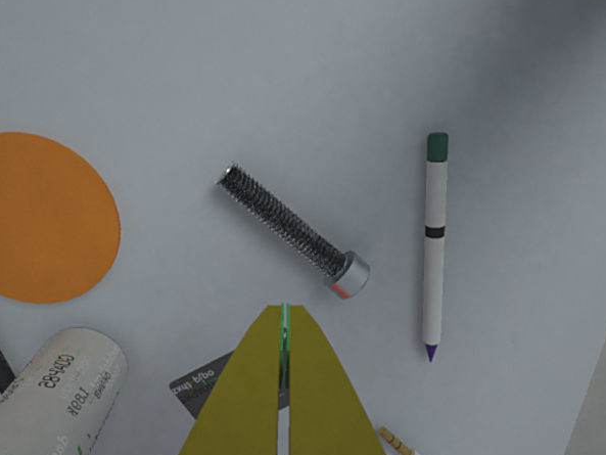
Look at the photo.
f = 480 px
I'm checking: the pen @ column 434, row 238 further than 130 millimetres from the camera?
Yes
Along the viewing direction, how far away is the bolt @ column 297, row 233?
Somewhere near 251 millimetres.
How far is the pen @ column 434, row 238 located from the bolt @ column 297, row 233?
Close to 76 millimetres.
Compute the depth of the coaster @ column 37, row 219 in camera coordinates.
257 millimetres from the camera.
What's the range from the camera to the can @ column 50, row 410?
I'd estimate 220 millimetres.
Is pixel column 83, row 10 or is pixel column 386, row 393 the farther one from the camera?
My answer is pixel column 386, row 393.
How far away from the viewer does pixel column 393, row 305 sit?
Close to 288 millimetres.
